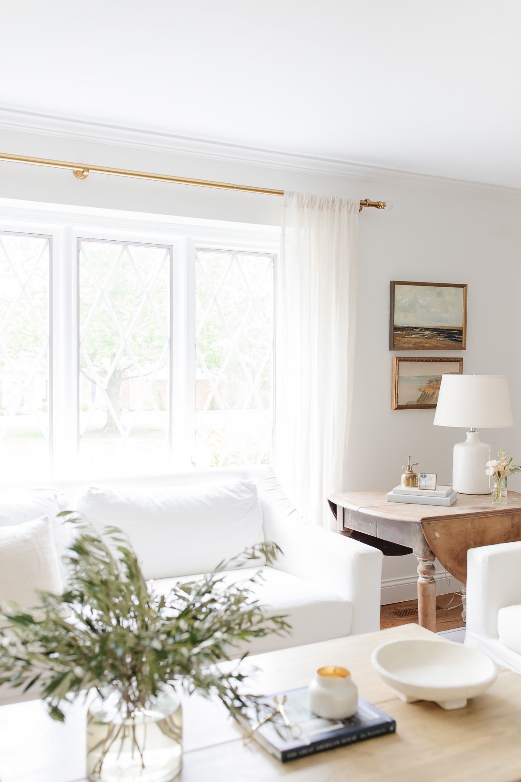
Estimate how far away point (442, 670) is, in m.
1.640
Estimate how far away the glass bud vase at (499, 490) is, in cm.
314.6
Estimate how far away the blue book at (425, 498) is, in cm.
311.1
